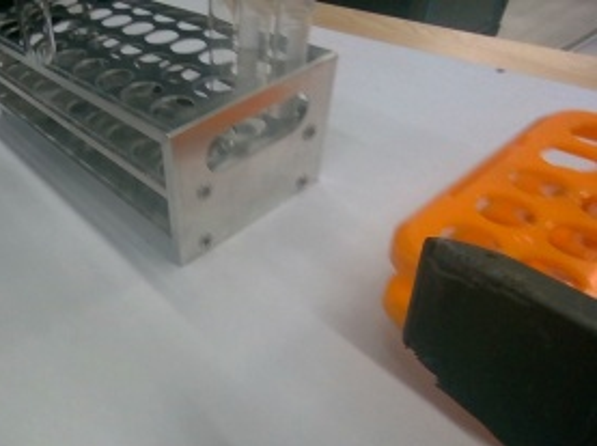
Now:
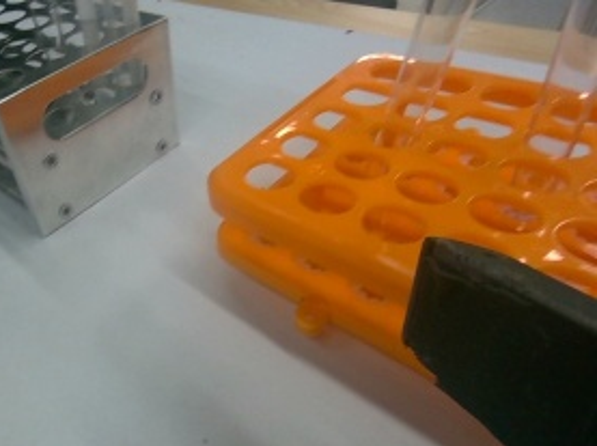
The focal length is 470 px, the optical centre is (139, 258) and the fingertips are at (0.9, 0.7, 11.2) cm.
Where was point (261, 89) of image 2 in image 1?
[403, 128]
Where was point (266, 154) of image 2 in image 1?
[461, 213]
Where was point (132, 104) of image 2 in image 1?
[287, 139]
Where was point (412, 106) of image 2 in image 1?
out of view
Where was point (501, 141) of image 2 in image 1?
out of view
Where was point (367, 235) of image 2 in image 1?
out of view
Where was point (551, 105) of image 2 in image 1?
out of view
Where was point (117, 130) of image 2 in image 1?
[268, 164]
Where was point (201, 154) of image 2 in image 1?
[343, 193]
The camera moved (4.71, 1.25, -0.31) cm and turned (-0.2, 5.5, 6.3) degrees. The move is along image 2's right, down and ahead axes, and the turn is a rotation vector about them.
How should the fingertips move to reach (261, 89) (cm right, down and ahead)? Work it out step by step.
Same point in image 1: (403, 128)
Lens distortion: small
Corrected for the turn = (403, 128) rotated by (0.2, -5.5, -6.3) degrees = (332, 108)
Disparity in x = 332 - 261 = 71 px
Pixels from centre = 332 - 139 = 193 px
Depth = (focal length * move right - pixels from centre * move ahead) / disparity = (470 * 4.71 - 193 * (-0.31)) / 71 = (2213.7 - (-59.83)) / 71 = 2273.53 / 71 = 32.0 cm
Right of the camera = (x - centre x) * depth / focal length = (261 - 139) * 32.0 / 470 = 8.3 cm
Down from the camera = (y - centre y) * depth / focal length = (89 - 258) * 32.0 / 470 = -11.5 cm
Offset = (right, down, depth) - fingertips = (8.3, -11.5, 32.0) - (0.9, 0.7, 11.2) = (7.4, -12.2, 20.8) cm
Would closing now pinch that exact spot? no
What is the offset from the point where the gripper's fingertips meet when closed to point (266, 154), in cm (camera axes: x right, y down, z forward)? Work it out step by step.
Same point in image 1: (461, 213)
Lens distortion: small
Corrected for the turn = (461, 213) rotated by (0.2, -5.5, -6.3) degrees = (392, 183)
Disparity in x = 392 - 266 = 126 px
Pixels from centre = 392 - 139 = 253 px
Depth = (focal length * move right - pixels from centre * move ahead) / disparity = (470 * 4.71 - 253 * (-0.31)) / 126 = (2213.7 - (-78.43)) / 126 = 2292.13 / 126 = 18.2 cm
Right of the camera = (x - centre x) * depth / focal length = (266 - 139) * 18.2 / 470 = 4.9 cm
Down from the camera = (y - centre y) * depth / focal length = (154 - 258) * 18.2 / 470 = -4.0 cm
Offset = (right, down, depth) - fingertips = (4.9, -4.0, 18.2) - (0.9, 0.7, 11.2) = (4.0, -4.7, 7.0) cm
Would closing now pinch that exact spot? no
